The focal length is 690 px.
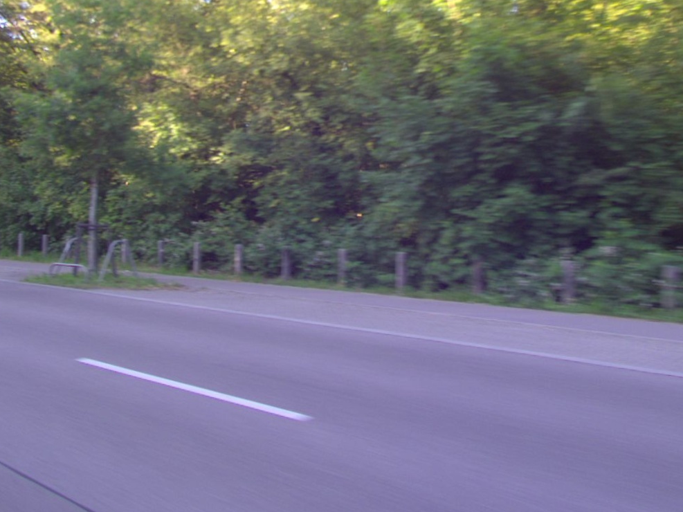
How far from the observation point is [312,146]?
17877 millimetres

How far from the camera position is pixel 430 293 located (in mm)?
12864

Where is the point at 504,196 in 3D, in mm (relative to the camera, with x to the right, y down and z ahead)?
(2969, -1061, 12631)

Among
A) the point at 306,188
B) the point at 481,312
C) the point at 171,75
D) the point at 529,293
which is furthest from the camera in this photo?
the point at 171,75

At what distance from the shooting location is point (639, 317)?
410 inches

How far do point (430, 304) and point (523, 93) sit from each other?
416 centimetres

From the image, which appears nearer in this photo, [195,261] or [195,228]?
[195,261]

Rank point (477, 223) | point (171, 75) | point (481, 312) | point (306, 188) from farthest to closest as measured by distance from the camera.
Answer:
1. point (171, 75)
2. point (306, 188)
3. point (477, 223)
4. point (481, 312)

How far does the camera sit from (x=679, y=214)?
36.5 ft

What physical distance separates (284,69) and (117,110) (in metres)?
4.77

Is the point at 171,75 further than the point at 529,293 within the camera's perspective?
Yes

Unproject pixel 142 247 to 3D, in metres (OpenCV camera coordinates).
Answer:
(-5.81, -0.24, 20.02)

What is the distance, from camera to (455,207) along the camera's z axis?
13184mm

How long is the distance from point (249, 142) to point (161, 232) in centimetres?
390

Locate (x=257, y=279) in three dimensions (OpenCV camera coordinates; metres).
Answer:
(-1.99, 0.52, 16.23)

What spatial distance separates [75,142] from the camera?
14211mm

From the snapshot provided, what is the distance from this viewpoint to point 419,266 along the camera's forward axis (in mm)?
13611

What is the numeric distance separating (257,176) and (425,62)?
7128 mm

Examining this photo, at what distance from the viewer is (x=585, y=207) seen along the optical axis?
1237cm

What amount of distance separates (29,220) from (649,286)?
2132cm

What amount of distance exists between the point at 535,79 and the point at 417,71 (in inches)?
129

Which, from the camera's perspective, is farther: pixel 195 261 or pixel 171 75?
pixel 171 75

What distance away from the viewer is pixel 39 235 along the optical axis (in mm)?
24671
